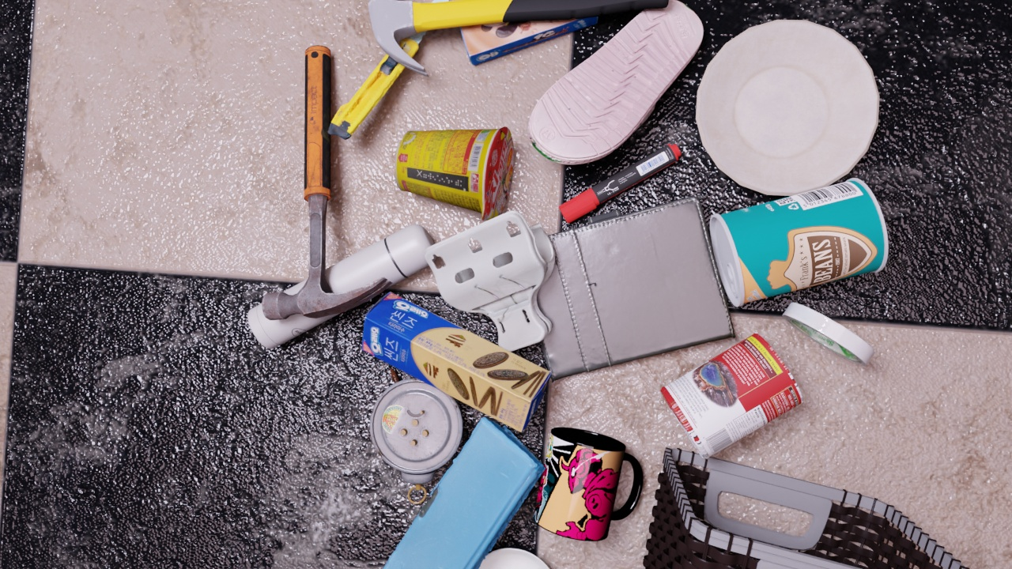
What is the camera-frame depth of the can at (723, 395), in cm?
76.2
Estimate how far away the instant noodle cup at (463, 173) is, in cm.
79.9
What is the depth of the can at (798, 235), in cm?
75.0
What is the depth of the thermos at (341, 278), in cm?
82.6
